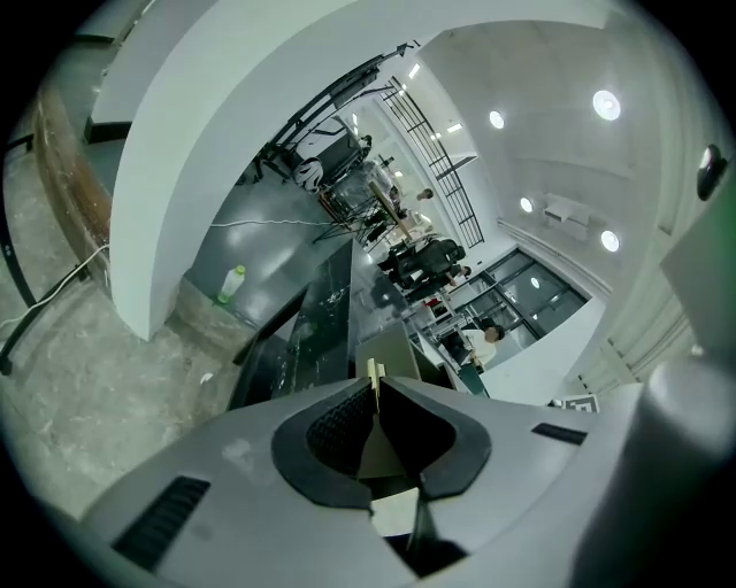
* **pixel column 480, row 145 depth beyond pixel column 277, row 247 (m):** 3.35
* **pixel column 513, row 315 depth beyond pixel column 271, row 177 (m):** 3.05
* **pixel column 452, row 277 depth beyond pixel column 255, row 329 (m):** 2.68
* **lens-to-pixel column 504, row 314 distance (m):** 4.80
